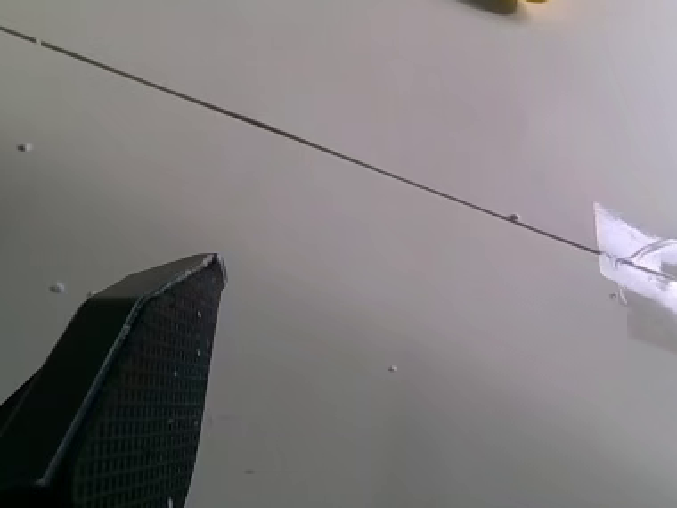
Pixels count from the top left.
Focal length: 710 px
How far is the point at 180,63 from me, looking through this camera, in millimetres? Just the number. 274
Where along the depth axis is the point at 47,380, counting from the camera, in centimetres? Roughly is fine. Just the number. 7
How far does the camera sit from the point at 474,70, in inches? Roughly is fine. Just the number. 13
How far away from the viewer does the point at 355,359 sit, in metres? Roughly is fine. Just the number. 0.22
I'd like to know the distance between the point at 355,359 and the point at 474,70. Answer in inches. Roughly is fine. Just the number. 6
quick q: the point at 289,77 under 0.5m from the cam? Yes
